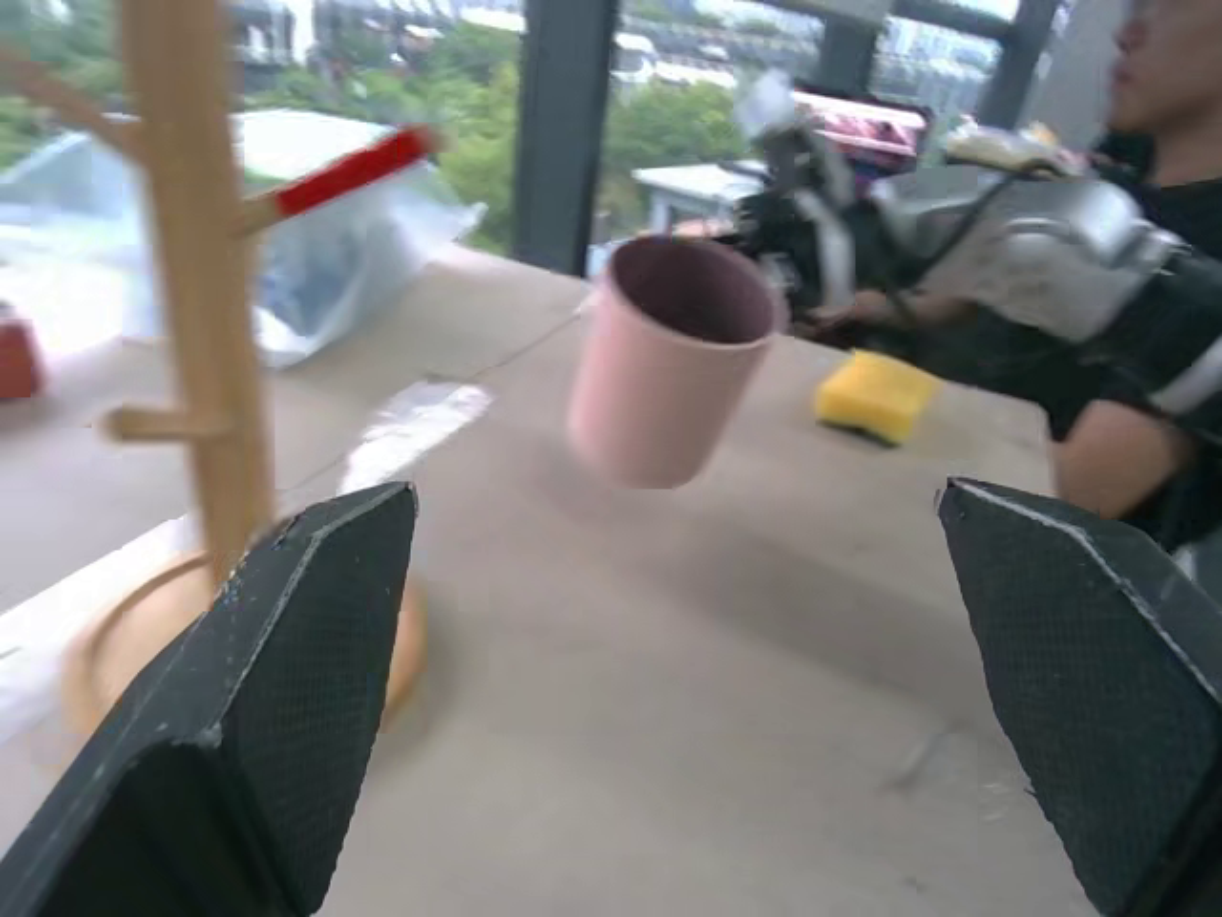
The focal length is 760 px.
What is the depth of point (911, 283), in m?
0.39
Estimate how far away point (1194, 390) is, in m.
0.34
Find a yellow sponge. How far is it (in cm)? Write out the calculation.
Pixel: (875, 396)
Edge pixels: (827, 380), (922, 410)
Size in the image = √((922 - 827)² + (410 - 380)²) = 100 px
Actual size ≈ 6.4 cm
Depth = focal length × actual size / size in the image = 760 × 6.4 / 100 = 48.6 cm
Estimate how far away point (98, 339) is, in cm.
48.5
